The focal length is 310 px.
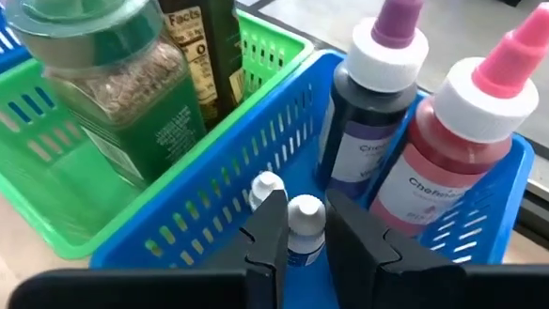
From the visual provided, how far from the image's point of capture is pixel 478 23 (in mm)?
1797

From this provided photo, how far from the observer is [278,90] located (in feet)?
0.491

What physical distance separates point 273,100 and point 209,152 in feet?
0.133

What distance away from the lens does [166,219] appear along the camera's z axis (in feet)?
0.395

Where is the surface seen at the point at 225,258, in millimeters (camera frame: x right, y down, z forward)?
(-10, 21, 62)

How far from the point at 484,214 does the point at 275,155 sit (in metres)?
0.102

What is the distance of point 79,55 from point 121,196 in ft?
0.344

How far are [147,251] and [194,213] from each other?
0.024 meters

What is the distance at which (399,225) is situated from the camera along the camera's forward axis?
0.153 m

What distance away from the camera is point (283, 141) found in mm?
171

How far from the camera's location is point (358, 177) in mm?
154

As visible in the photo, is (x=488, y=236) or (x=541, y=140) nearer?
(x=488, y=236)

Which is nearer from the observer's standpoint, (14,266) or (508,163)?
(508,163)

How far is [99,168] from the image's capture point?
0.190m

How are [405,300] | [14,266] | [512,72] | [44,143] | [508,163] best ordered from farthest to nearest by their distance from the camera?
[44,143] → [14,266] → [508,163] → [512,72] → [405,300]

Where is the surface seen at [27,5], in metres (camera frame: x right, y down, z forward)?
(-0.076, -0.046, 0.096)

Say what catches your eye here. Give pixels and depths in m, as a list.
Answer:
- blue bin (223, 188): 0.143 m
- small white-capped bottle (305, 225): 0.102 m

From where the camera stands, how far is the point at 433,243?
0.148m
